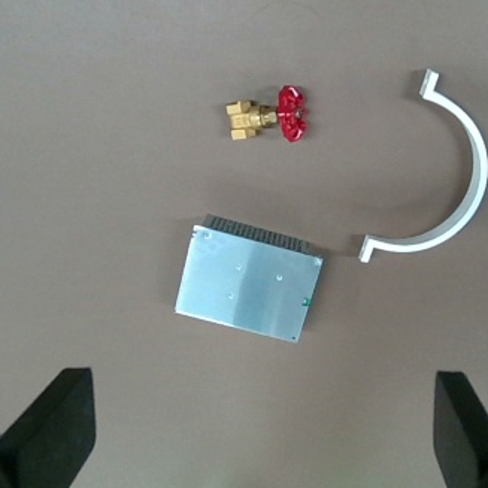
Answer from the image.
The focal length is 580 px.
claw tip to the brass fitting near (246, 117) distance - 40 cm.
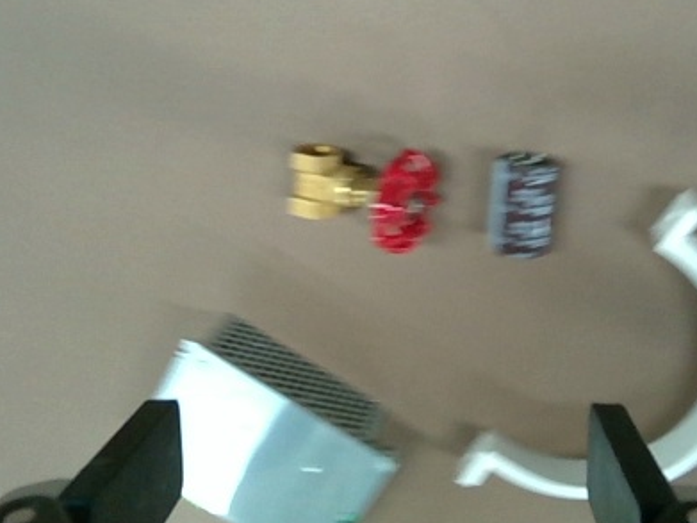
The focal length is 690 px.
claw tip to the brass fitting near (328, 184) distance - 19 cm.
